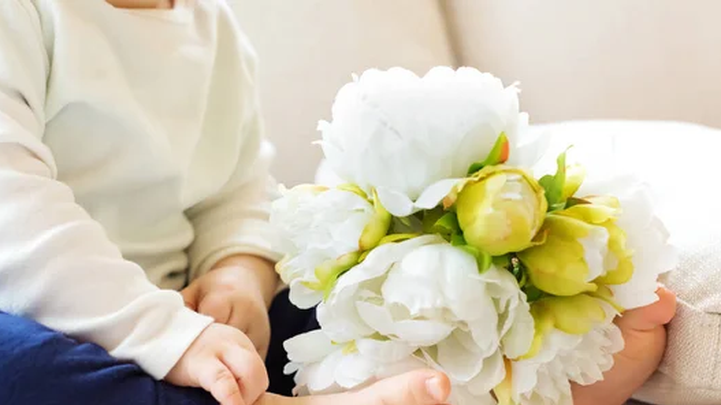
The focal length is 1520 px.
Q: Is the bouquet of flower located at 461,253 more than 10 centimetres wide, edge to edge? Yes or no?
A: yes
